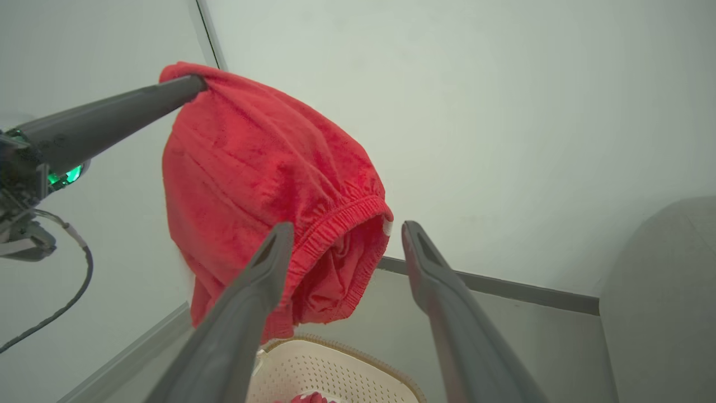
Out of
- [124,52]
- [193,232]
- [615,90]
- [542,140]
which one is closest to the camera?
[193,232]

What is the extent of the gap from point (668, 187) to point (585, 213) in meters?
0.120

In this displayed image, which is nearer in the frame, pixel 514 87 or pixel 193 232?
pixel 193 232

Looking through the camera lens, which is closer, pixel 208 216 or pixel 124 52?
pixel 208 216

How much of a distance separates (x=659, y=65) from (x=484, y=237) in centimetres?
39.1

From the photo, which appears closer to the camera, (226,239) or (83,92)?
(226,239)

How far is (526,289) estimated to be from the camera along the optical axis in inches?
24.94

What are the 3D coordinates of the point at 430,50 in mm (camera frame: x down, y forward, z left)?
(-306, 482, -124)

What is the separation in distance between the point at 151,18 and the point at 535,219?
93.9 centimetres

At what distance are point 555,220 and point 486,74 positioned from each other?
0.997 feet

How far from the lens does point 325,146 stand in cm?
18.4

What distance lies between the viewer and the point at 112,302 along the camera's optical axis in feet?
1.935

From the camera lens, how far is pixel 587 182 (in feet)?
1.543

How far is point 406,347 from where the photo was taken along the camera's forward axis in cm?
60.6

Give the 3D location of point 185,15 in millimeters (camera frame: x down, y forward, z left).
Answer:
(-507, 646, 431)

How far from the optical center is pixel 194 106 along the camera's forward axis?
0.516ft

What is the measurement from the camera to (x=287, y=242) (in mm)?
104

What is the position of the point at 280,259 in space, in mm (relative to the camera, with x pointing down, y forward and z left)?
(13, 97, 28)

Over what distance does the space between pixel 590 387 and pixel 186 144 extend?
682 mm

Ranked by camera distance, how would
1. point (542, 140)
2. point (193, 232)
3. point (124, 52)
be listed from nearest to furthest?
point (193, 232), point (542, 140), point (124, 52)

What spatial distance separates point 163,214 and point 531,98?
31.95 inches

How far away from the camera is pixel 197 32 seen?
0.671 meters

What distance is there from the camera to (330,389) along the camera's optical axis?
522mm
